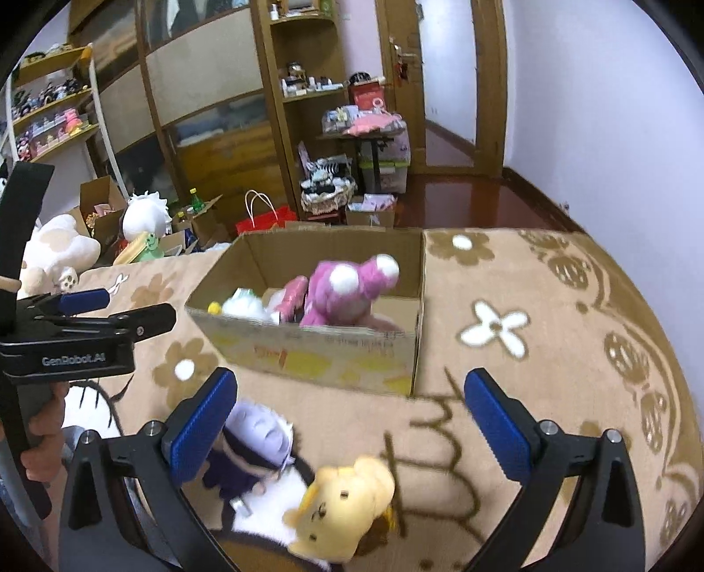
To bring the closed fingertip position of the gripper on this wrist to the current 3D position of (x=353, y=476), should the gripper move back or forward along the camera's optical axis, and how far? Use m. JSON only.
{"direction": "forward", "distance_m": 0.053}

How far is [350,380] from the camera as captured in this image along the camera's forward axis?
10.56 inches

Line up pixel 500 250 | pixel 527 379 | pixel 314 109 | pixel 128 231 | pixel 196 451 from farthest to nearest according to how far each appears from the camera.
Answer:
pixel 314 109, pixel 128 231, pixel 500 250, pixel 527 379, pixel 196 451

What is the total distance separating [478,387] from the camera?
3.61 inches

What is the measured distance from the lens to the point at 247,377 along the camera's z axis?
309mm

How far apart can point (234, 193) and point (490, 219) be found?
149.6 cm

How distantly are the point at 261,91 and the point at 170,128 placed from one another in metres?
0.605

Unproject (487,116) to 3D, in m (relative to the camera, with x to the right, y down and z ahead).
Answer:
(0.996, -1.282, 1.489)

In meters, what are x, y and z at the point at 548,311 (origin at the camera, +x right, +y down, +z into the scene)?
(0.270, 0.026, 0.300)

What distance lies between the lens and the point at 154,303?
0.437 meters

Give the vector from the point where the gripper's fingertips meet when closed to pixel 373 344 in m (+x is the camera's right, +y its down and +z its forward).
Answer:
(0.016, 0.004, 0.080)

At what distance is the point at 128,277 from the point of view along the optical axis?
52.2 cm

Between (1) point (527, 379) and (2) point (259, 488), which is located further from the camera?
(1) point (527, 379)

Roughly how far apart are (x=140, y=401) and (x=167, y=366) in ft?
0.241

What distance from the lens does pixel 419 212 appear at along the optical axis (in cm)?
147.9

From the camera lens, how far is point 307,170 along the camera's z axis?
1336 mm

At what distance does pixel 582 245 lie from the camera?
409 millimetres

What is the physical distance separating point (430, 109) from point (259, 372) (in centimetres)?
198.0

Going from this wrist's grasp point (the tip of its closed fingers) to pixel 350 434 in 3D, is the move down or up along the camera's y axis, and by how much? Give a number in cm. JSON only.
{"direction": "down", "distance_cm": 10.6}

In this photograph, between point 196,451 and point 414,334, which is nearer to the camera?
point 196,451

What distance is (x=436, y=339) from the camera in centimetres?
31.3

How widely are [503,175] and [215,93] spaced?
2099 millimetres

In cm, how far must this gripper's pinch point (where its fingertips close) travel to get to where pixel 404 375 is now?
12.4

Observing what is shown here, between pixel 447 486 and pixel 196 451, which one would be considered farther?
pixel 447 486

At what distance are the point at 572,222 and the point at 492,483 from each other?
1584mm

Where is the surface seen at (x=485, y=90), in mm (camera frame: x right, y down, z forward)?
(956, -1431, 1348)

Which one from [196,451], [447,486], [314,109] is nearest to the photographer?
[196,451]
